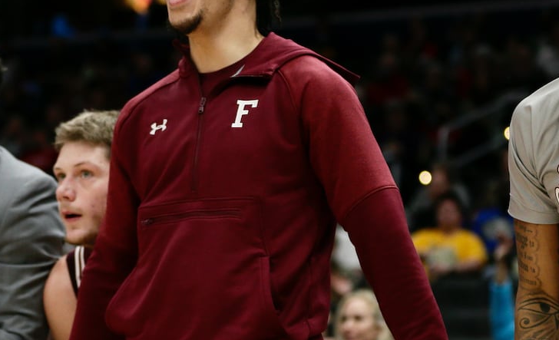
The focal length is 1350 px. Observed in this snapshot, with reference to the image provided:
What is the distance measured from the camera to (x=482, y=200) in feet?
38.9

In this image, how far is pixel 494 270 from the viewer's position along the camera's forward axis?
9.57 meters

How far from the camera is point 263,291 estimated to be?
3049 millimetres

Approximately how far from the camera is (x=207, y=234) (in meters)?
3.12

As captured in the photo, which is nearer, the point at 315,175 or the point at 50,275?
the point at 315,175

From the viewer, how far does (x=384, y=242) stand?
3.11 meters

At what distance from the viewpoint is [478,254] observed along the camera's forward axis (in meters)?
9.94

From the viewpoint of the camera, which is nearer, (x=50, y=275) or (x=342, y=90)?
(x=342, y=90)

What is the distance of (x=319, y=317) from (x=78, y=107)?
12798 millimetres

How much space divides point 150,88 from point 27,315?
1006mm

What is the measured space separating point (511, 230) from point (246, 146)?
7.21m

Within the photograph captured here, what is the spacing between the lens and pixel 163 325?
10.2 ft

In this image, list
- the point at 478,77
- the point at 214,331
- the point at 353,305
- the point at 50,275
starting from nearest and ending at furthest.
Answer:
the point at 214,331 < the point at 50,275 < the point at 353,305 < the point at 478,77

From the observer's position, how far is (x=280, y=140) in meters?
3.20

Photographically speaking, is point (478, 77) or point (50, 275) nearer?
point (50, 275)

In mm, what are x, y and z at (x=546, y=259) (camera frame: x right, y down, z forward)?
(660, 220, 3320)

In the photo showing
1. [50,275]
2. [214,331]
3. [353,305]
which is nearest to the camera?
[214,331]

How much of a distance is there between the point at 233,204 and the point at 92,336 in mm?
610

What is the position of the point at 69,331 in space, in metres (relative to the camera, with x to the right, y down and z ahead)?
(-0.64, 0.49, 4.10)

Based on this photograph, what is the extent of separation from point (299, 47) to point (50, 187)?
1325 millimetres

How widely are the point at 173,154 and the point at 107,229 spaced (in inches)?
14.2

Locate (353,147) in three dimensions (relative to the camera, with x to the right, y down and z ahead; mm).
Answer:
(175, -53, 3180)

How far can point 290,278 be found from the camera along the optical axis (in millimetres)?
3128
